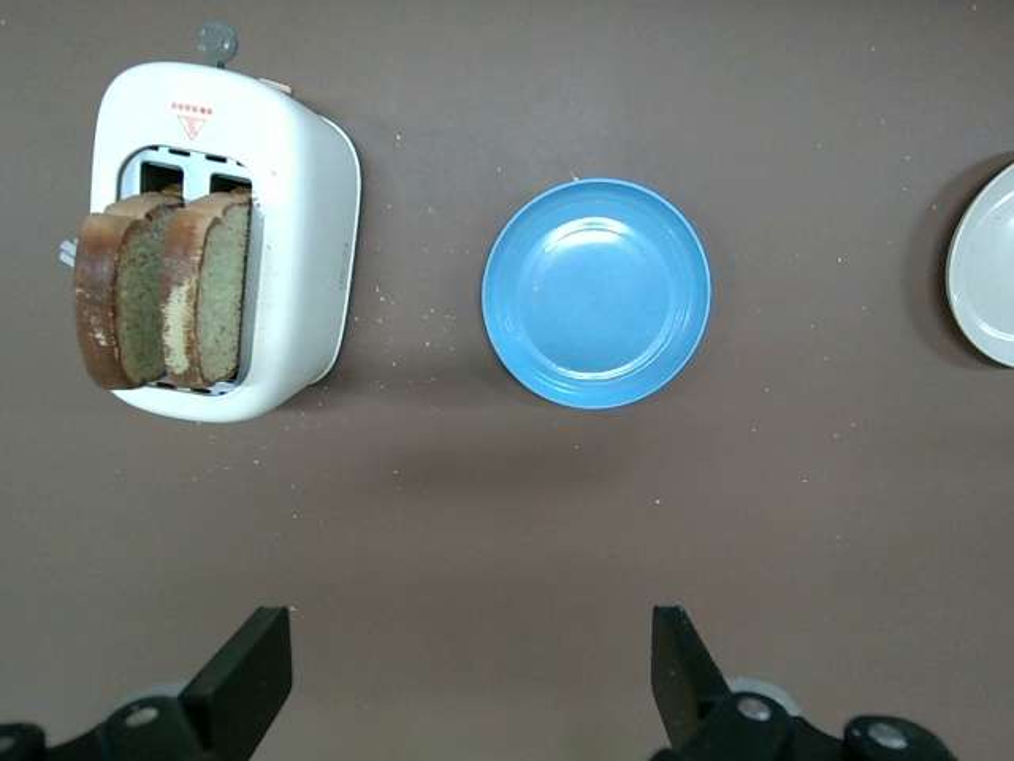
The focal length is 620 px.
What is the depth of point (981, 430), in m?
0.597
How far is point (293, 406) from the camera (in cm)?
57.0
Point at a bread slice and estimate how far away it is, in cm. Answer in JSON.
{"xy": [118, 260], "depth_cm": 31.1}
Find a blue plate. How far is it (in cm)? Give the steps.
Position in the image: (596, 284)
Opposite edges: (596, 179), (596, 408)
Apparent size = 408 - 179 = 229 px
Actual size ≈ 19.8 cm
Depth = focal length * actual size / apparent size = 620 * 19.8 / 229 = 53.6 cm
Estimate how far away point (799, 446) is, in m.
0.595
